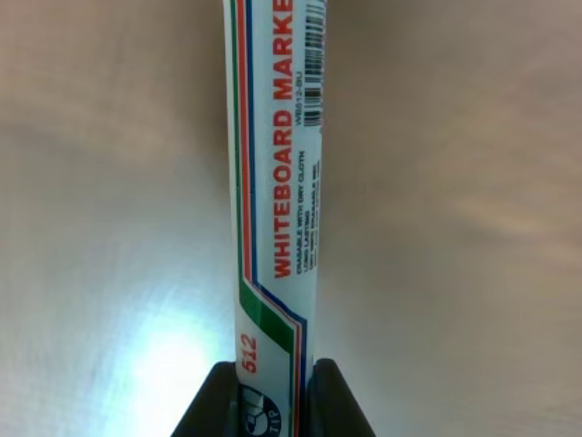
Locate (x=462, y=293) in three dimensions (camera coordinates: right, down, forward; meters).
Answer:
(0.084, 0.037, 0.228)

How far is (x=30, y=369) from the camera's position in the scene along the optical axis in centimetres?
20.9

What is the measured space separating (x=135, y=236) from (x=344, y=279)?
0.335ft

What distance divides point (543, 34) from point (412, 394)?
18.6 centimetres

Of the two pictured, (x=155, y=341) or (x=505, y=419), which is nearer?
(x=155, y=341)

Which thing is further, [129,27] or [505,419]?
[505,419]

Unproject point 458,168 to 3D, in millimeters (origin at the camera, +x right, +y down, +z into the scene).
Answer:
(80, -24, 223)

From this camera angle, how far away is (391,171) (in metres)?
0.220

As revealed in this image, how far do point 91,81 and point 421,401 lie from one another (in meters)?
0.222

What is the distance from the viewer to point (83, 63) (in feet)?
0.660

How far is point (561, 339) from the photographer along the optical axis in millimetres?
236

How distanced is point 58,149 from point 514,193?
21.8 centimetres

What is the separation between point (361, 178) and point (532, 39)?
10.5 centimetres

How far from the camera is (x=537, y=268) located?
0.759 feet

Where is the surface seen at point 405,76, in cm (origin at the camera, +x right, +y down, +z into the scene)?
(5.3, -6.7, 21.7)

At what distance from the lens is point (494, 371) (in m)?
0.233

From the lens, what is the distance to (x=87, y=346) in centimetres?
21.1

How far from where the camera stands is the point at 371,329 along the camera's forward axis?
225mm

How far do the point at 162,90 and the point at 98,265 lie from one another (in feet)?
0.285

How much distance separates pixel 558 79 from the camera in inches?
8.86
